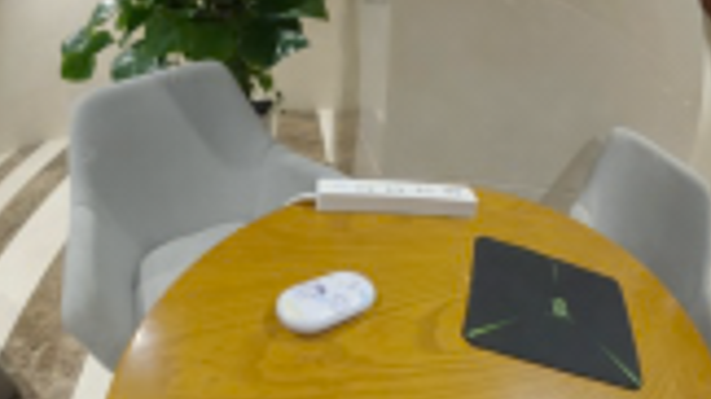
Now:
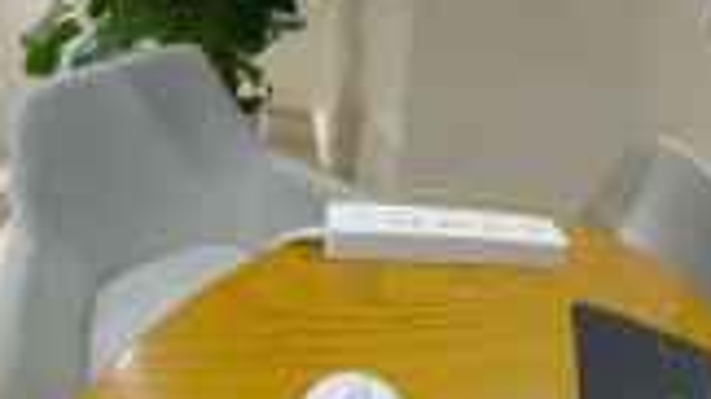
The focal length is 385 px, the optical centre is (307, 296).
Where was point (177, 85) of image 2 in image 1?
[206, 95]
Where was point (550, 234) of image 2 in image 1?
[465, 195]
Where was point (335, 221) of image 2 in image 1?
[324, 188]
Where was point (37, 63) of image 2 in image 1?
[72, 69]
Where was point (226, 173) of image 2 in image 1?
[246, 165]
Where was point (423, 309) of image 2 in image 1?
[373, 236]
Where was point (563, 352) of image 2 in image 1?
[463, 262]
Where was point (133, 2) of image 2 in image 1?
[164, 21]
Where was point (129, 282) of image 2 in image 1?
[168, 251]
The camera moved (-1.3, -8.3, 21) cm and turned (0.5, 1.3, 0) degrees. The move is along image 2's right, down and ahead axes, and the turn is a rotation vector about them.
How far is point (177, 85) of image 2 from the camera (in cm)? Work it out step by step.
Match in image 1: (206, 95)
Lens distortion: too large to triangulate
Estimated depth ≈ 71.0 cm
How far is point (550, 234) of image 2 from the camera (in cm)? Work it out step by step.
Match in image 1: (465, 195)
Lens distortion: too large to triangulate
Estimated depth ≈ 31.0 cm
